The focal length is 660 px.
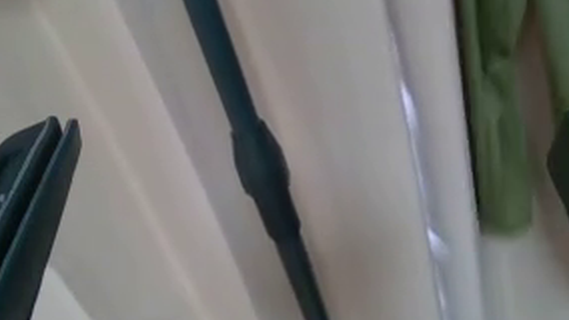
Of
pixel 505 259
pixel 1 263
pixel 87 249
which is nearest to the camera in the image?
pixel 1 263

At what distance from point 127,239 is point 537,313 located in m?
0.617

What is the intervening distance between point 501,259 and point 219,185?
40.9 centimetres

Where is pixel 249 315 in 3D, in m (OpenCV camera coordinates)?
(-0.044, 0.191, 0.799)

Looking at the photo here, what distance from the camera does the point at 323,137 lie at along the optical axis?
2.250ft

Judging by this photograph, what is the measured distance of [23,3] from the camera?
518 millimetres

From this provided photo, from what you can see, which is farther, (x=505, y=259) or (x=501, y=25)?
(x=505, y=259)

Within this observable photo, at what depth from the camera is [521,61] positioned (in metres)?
0.703

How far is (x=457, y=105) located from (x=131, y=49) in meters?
0.339

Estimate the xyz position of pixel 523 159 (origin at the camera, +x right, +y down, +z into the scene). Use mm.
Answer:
(277, -1, 767)

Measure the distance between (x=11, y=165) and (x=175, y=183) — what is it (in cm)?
48.3

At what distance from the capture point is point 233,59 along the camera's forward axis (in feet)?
1.773

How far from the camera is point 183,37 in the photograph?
56.9cm

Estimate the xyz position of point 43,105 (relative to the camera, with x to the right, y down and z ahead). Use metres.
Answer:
(-0.214, -0.049, 0.571)

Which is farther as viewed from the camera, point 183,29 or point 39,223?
point 183,29

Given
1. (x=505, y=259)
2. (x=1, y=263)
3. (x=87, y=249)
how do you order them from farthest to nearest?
(x=505, y=259) → (x=87, y=249) → (x=1, y=263)

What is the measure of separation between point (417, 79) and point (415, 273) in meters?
0.289

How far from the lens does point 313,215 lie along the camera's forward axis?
2.427 ft

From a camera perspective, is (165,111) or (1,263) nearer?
(1,263)

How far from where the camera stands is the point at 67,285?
2.319 ft

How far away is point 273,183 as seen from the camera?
0.622 metres

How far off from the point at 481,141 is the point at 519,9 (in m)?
0.155

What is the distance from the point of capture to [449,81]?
26.26 inches
